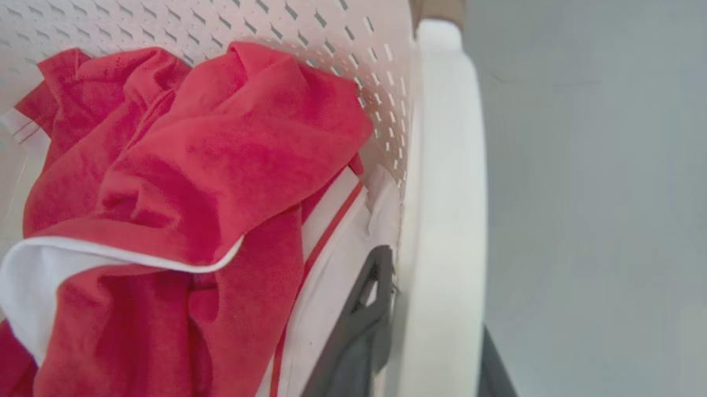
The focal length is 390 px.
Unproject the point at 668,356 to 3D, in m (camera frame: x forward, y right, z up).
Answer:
(0.174, 0.159, -0.081)

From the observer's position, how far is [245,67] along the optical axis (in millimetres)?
158

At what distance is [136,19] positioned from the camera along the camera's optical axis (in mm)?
172

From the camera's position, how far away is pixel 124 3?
165 millimetres

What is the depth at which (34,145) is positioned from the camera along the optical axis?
232 millimetres

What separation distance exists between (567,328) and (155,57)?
0.799 feet

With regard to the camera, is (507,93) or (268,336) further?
(507,93)

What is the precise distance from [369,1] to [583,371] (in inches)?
7.82

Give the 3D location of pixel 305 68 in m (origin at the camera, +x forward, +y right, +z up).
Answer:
(0.158, -0.019, 0.053)

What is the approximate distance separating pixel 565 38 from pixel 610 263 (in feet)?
0.410

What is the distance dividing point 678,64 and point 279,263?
0.745ft

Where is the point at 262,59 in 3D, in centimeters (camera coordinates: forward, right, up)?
(15.6, -3.6, 5.5)

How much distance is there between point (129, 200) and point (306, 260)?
64 millimetres

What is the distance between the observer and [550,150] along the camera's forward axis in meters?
0.193

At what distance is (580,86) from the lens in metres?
0.192

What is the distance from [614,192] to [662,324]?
0.071m

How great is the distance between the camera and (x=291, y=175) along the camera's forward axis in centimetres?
13.9

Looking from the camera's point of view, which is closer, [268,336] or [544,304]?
[268,336]

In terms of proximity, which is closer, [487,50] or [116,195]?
[116,195]

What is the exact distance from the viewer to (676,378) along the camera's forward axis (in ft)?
0.565

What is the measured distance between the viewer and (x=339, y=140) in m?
0.147
